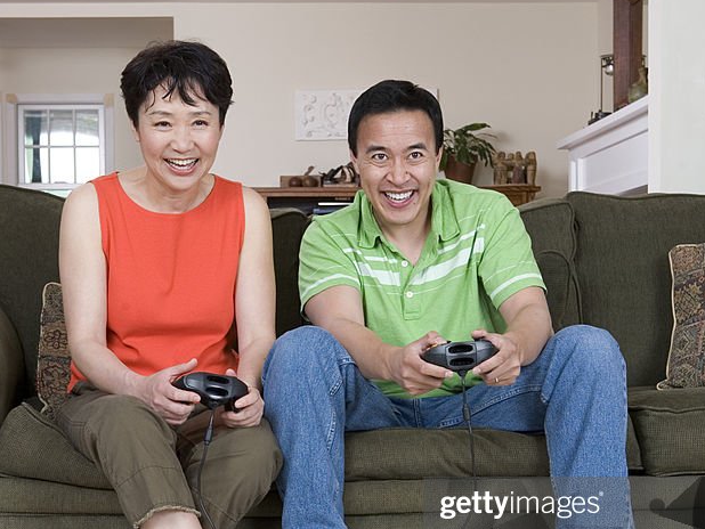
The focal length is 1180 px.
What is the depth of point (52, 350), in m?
2.430
